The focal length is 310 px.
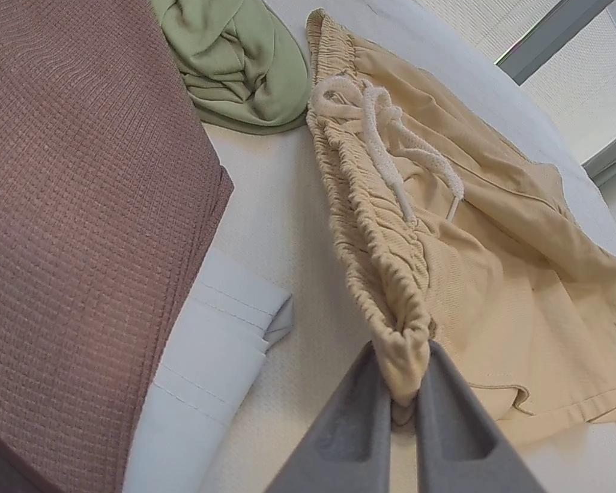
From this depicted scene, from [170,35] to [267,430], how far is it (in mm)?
179

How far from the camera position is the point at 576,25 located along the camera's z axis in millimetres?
718

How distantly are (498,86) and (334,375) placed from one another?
90.6 cm

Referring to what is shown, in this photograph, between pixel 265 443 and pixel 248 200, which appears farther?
pixel 248 200

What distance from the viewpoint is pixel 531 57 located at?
2.963 ft

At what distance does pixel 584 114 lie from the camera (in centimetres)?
110.5

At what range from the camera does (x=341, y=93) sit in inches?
5.35

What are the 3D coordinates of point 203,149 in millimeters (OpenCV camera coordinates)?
(-47, -40, 131)

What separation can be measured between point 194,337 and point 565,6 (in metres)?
1.586

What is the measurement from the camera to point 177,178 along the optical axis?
0.377 ft

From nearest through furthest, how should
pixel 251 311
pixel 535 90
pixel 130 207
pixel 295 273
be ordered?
1. pixel 130 207
2. pixel 251 311
3. pixel 295 273
4. pixel 535 90

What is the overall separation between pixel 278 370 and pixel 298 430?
0.024m

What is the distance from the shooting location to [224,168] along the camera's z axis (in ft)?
0.462

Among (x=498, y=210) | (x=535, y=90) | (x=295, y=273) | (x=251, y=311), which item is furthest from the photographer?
(x=535, y=90)

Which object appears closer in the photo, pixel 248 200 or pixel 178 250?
pixel 178 250

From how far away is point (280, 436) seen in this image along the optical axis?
11.1 centimetres

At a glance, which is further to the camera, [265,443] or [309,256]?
[309,256]

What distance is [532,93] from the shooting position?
3.505ft

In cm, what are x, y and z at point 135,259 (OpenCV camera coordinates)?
(-5.2, 0.5, 9.2)

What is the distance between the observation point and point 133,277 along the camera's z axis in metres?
0.090

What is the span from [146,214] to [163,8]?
0.375ft

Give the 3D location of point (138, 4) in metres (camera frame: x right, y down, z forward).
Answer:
(-0.086, -0.102, 0.112)

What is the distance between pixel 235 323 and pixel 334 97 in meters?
0.106
